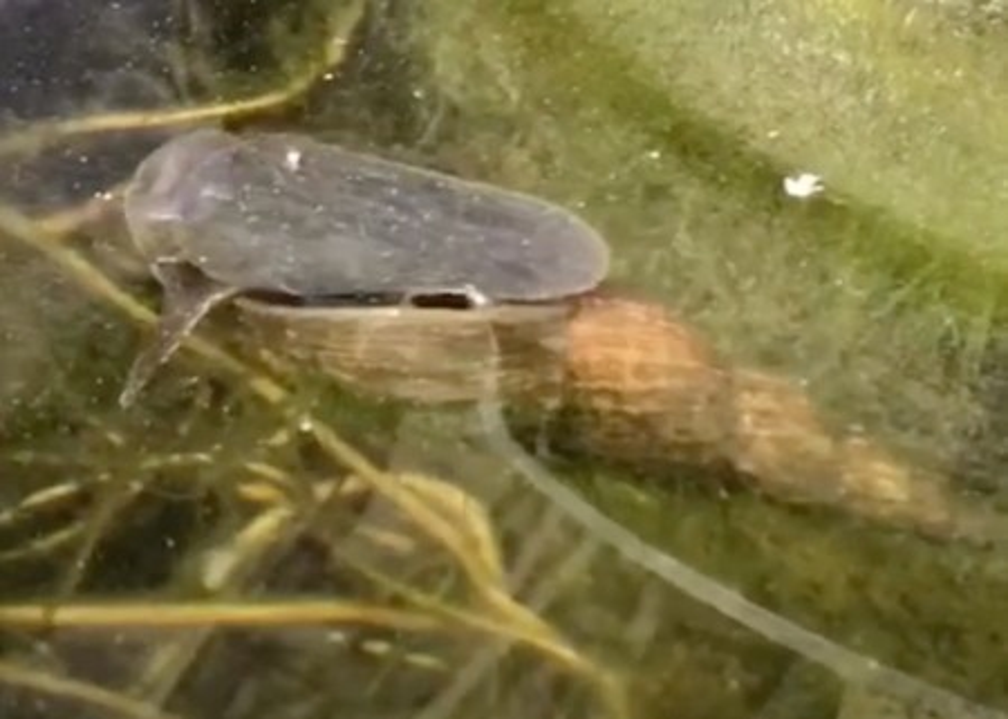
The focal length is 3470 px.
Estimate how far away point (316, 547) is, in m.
0.15
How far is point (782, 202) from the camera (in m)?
0.17
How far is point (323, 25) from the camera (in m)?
0.17
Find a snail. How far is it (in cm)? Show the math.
Pixel: (458, 292)
Edges: (135, 184), (948, 493)
Size in pixels = √((948 - 135)² + (493 - 184)²) = 870 px
Physical size ≈ 4.0 cm
Distance from the camera = focal length × physical size / size in pixels = 3470 × 4.0 / 870 = 16.0 cm
